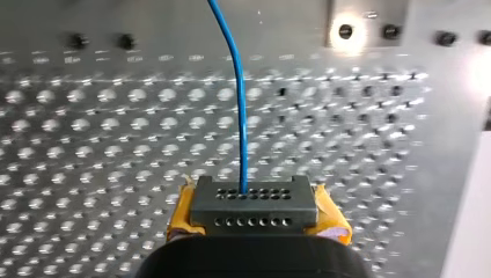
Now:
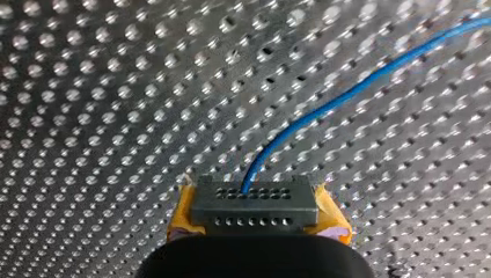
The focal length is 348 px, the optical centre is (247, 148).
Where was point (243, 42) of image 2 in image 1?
out of view
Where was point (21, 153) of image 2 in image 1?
out of view
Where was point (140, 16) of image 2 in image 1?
out of view
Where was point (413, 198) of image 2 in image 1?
out of view
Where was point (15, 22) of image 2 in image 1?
out of view
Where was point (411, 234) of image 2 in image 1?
out of view
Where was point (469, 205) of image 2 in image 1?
out of view
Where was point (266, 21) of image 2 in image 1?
out of view
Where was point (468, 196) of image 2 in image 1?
out of view
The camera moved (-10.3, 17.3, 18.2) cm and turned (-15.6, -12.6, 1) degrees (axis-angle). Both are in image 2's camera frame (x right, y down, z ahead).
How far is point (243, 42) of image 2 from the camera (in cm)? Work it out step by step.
In image 1: out of view, so can't triangulate
Estimated depth ≈ 21.1 cm
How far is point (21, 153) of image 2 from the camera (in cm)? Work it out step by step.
In image 1: out of view, so can't triangulate
Estimated depth ≈ 29.1 cm
